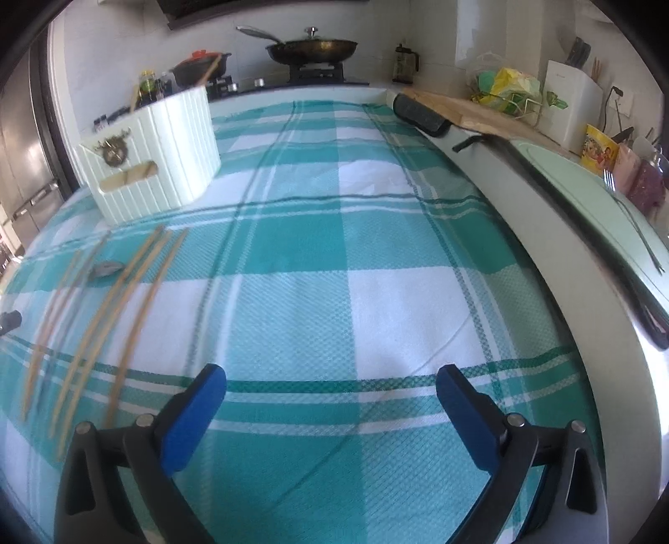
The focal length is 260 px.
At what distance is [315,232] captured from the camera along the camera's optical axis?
0.658ft

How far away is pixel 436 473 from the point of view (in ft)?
0.30

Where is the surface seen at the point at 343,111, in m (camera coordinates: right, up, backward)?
(0.030, 0.418, -0.499)

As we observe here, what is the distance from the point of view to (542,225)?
141mm

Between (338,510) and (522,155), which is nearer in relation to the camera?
(338,510)

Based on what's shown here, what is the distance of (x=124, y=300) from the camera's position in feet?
0.52

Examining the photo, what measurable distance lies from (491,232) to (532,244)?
45 mm

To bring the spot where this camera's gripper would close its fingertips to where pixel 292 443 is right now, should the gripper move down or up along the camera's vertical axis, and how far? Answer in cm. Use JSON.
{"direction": "down", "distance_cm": 3.6}

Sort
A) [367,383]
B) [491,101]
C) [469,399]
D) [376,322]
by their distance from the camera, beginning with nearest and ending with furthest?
[469,399], [367,383], [376,322], [491,101]

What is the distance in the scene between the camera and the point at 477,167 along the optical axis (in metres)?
0.22

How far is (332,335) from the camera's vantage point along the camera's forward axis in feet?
0.47

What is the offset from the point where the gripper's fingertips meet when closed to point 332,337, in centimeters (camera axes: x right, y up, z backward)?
(0.0, 1.0, -1.2)

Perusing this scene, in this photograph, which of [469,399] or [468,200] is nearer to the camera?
[469,399]

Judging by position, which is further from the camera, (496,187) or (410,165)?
(410,165)

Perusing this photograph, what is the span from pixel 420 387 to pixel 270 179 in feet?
0.82

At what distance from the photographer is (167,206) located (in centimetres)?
23.6

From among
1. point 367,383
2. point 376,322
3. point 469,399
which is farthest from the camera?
point 376,322

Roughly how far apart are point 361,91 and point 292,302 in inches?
25.39

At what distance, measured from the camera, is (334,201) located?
0.753 ft

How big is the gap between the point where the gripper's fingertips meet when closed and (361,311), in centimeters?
3.7

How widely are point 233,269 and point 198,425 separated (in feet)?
0.40

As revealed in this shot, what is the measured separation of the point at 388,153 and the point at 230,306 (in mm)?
287

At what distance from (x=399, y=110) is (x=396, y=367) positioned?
20.35 inches

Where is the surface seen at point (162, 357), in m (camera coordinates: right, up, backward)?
(-0.105, -0.042, -0.132)

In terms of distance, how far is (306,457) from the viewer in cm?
10.1

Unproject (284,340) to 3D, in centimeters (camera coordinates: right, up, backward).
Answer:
(-2.6, -2.9, -14.1)

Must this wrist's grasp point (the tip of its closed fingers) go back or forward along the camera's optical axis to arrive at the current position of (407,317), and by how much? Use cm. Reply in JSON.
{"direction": "forward", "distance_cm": 1.9}
